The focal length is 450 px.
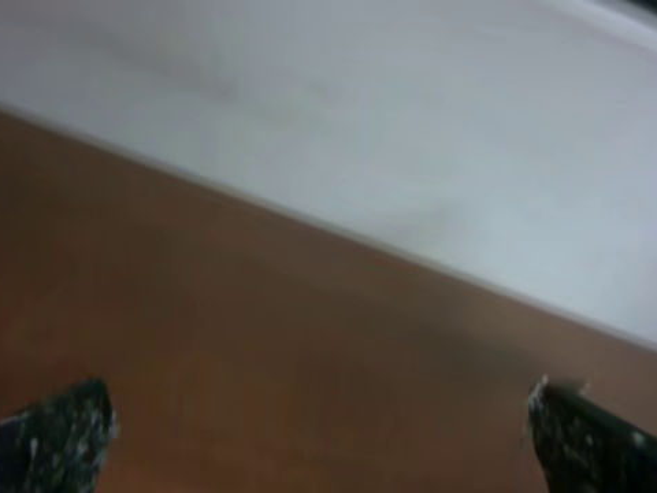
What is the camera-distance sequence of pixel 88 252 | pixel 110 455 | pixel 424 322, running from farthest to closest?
pixel 424 322 → pixel 88 252 → pixel 110 455

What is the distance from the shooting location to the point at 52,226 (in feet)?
1.37

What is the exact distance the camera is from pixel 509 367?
0.49 metres

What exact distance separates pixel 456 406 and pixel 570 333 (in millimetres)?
326

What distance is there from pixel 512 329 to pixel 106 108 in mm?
610

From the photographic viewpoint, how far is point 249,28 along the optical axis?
1.751 feet

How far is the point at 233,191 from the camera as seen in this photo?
626 millimetres

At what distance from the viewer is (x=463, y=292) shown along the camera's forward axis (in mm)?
621

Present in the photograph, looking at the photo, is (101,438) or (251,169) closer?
(101,438)

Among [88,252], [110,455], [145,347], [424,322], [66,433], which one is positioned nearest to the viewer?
[66,433]

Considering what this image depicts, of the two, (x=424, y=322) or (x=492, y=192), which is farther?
(x=492, y=192)

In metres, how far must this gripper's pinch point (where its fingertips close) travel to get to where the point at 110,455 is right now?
0.22

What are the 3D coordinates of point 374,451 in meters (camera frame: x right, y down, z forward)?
(0.034, 0.151, 0.326)

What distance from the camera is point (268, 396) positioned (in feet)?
1.10

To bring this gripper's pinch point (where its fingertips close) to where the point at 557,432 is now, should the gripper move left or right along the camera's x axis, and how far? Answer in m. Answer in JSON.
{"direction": "right", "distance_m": 0.046}

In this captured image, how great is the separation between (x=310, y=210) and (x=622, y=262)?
0.46 meters

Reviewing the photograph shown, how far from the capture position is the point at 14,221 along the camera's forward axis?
1.321 feet

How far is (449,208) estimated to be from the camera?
61.6 cm

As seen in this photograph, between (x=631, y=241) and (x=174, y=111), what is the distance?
65.5cm

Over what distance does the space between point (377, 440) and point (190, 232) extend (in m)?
0.30

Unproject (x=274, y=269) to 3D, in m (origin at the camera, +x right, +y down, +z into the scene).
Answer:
(-0.060, 0.025, 0.495)

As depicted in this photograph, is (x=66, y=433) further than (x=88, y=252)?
No

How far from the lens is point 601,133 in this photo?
560mm

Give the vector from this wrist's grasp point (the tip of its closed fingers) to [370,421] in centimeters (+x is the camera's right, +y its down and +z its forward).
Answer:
(3.3, 10.4, 25.5)

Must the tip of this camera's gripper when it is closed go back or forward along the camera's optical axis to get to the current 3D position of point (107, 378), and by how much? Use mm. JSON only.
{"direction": "forward", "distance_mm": 202}

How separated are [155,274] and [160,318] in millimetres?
60

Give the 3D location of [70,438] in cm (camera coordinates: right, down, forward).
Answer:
(-4.6, 3.5, 7.9)
